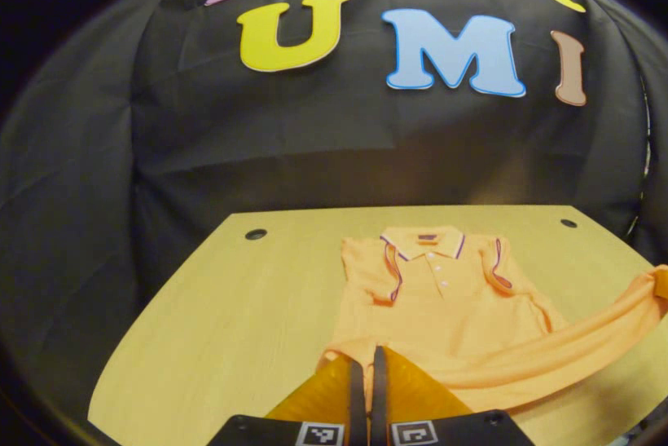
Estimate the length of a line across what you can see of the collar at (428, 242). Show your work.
Physical size ~ 16.6 cm
Opposite edges: (389, 243), (464, 242)
Size in the image = sqrt((464 - 389)**2 + (243 - 242)**2) = 75 px
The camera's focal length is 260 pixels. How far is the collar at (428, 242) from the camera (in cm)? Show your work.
Distance = focal length * physical size / size in the image = 260 * 16.6 / 75 = 57.5 cm
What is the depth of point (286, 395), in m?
0.246
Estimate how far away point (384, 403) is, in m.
0.088
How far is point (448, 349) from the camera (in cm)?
30.1
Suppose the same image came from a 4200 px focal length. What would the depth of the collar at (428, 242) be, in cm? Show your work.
Distance = focal length * physical size / size in the image = 4200 * 16.6 / 75 = 929.6 cm
